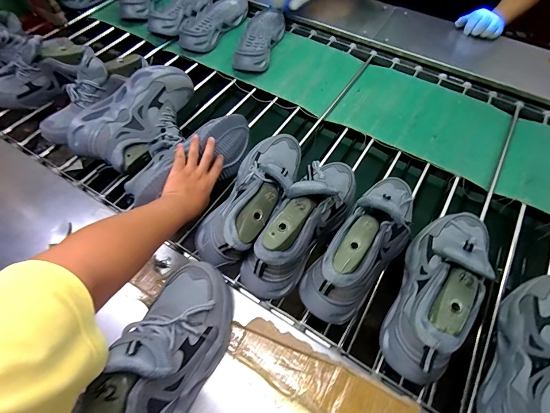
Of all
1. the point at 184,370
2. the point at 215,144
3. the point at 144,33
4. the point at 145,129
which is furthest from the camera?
the point at 144,33

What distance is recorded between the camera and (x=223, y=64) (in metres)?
0.913

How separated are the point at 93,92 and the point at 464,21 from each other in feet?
3.437

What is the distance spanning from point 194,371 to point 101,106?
578mm

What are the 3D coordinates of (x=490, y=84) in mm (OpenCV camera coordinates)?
(601, -338, 843)

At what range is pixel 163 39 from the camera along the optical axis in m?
0.955

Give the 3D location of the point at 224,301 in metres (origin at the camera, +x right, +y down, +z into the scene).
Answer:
(-0.077, 0.146, 0.480)

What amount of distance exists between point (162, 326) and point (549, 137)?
0.952 meters

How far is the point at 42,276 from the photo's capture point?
0.274m

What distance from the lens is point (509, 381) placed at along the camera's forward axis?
447 millimetres

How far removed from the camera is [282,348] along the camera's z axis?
481 millimetres

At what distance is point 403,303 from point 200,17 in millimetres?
985

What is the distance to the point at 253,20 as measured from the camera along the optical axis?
95.8cm

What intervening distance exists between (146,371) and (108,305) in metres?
0.244

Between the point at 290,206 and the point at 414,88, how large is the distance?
0.609 metres

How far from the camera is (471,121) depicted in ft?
2.558

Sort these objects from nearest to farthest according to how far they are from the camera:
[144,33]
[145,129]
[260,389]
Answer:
1. [260,389]
2. [145,129]
3. [144,33]

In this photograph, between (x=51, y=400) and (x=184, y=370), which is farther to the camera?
(x=184, y=370)

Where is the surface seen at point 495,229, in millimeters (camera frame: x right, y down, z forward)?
(503, 53, 693)

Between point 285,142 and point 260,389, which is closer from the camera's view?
point 260,389

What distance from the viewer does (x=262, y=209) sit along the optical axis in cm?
51.1

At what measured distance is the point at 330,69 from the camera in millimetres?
891

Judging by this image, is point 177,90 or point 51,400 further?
point 177,90
